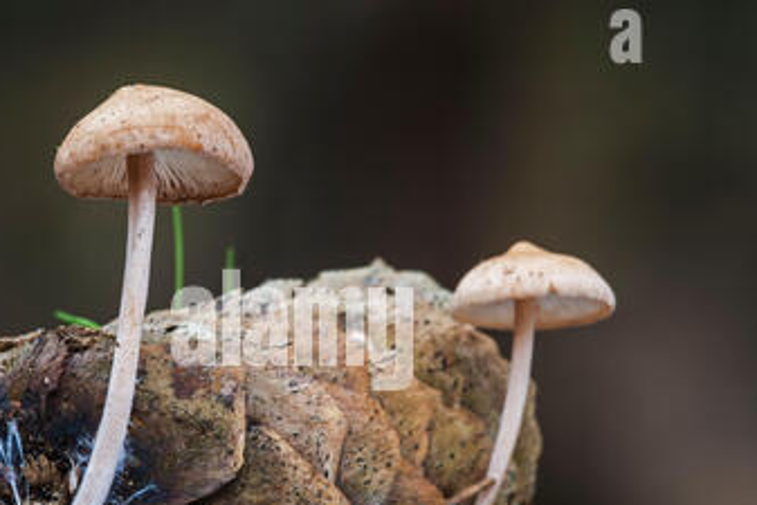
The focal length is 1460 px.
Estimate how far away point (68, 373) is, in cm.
13.3
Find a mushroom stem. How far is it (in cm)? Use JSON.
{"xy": [115, 382], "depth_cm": 12.7}
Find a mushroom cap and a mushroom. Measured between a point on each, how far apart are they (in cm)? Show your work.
Mushroom cap: at (160, 133), depth ≈ 12.1 cm
Mushroom: at (142, 176), depth ≈ 12.9 cm
Difference across the image ≈ 0.3 cm
Depth difference = 12.9 - 12.1 = 0.8 cm
Straight-line distance = √(difference across the image² + depth difference²) = √(0.3² + 0.8²) = 0.9 cm
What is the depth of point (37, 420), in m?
0.132
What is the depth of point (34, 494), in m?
0.132
